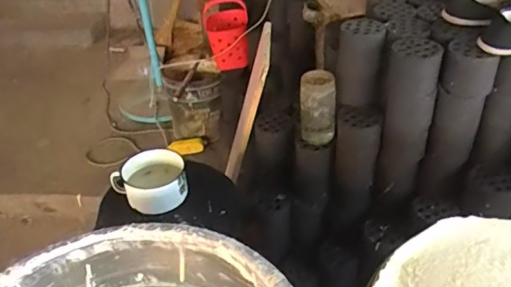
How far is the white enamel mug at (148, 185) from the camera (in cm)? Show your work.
Endpoints: (109, 181), (187, 181)
Real size ≈ 18.2 cm
Size in the image = 187 − 109 = 78 px
Focal length ≈ 470 px
Depth = focal length × real size / size in the image = 470 × 18.2 / 78 = 109.7 cm
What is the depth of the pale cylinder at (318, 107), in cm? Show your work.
Endpoints: (318, 69), (318, 145)
Real size ≈ 18.2 cm
Size in the image = 145 − 69 = 76 px
Depth = focal length × real size / size in the image = 470 × 18.2 / 76 = 112.6 cm
